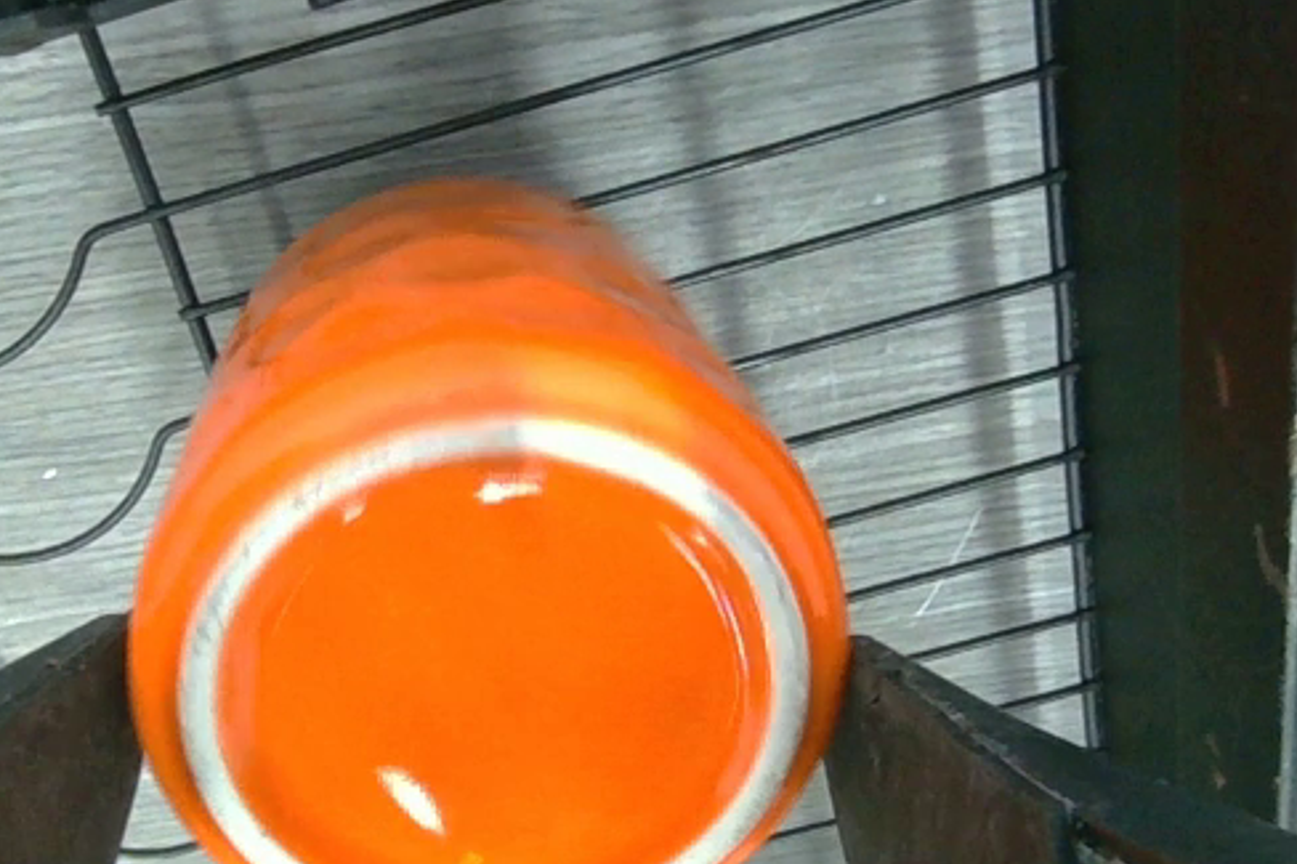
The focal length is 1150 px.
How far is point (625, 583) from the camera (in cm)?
11.7
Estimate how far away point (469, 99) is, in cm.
20.9
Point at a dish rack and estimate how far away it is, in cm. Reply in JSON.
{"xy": [811, 97], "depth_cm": 21.1}
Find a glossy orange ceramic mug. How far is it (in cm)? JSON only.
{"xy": [490, 636], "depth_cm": 11.9}
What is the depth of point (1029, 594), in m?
0.25
